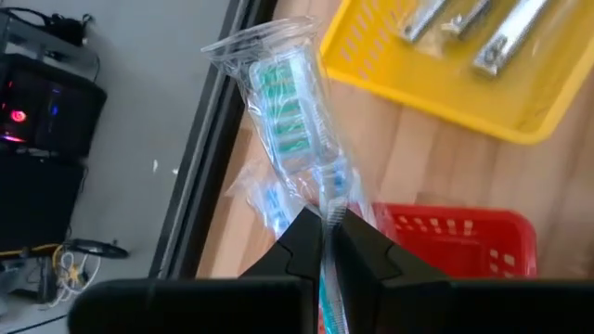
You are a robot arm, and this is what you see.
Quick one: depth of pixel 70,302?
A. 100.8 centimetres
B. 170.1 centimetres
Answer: B.
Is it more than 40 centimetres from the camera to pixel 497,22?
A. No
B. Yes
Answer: A.
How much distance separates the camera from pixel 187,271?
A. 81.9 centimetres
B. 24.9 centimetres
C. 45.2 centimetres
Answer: B.
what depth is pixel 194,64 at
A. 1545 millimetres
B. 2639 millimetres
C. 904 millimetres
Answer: A.
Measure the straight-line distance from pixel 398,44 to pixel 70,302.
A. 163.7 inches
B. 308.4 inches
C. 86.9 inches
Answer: C.
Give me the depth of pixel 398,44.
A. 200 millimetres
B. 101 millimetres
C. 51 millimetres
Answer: A.
